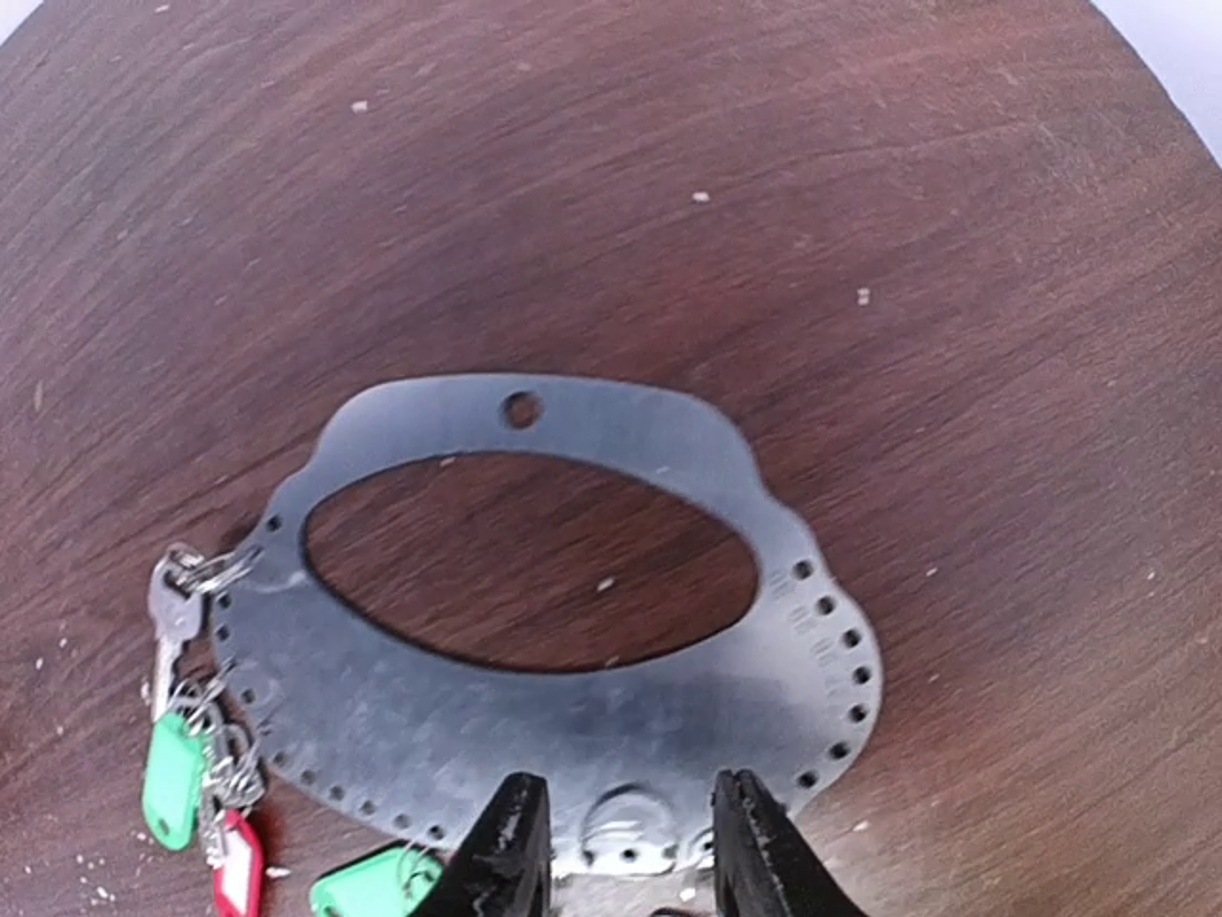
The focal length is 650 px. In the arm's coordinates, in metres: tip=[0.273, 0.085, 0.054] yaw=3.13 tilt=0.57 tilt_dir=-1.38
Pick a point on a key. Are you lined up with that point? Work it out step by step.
Key: pixel (176, 612)
Spot straight below the gripper: (654, 726)
Error right in the picture ≈ -0.138 m
Error up in the picture ≈ 0.020 m
Picture right, in the arm's axes = (cos(yaw), sin(yaw)) = (cos(3.13), sin(3.13)) = (-1.000, 0.012)
Picture up, in the arm's axes = (-sin(yaw), cos(yaw)) = (-0.012, -1.000)
Move = error right × picture right + error up × picture up = -0.138 × (-1.000, 0.012) + 0.020 × (-0.012, -1.000) = (0.138, -0.022) m
Target = tip + move = (0.273, 0.085) + (0.138, -0.022) = (0.411, 0.063) m
Distance to move = √(0.138² + (-0.022)²) = 0.140 m
Lined up (within 0.02 m)? 0.140 ≥ 0.02, so no
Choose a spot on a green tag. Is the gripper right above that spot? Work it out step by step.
Green tag: pixel (176, 765)
Spot straight below the gripper: (654, 726)
Error right in the picture ≈ -0.139 m
Error up in the picture ≈ -0.027 m
Picture right, in the arm's axes = (cos(yaw), sin(yaw)) = (cos(3.13), sin(3.13)) = (-1.000, 0.012)
Picture up, in the arm's axes = (-sin(yaw), cos(yaw)) = (-0.012, -1.000)
Move = error right × picture right + error up × picture up = -0.139 × (-1.000, 0.012) + (-0.027) × (-0.012, -1.000) = (0.139, 0.025) m
Target = tip + move = (0.273, 0.085) + (0.139, 0.025) = (0.412, 0.110) m
Distance to move = √(0.139² + 0.025²) = 0.141 m
Lined up (within 0.02 m)? 0.141 ≥ 0.02, so no
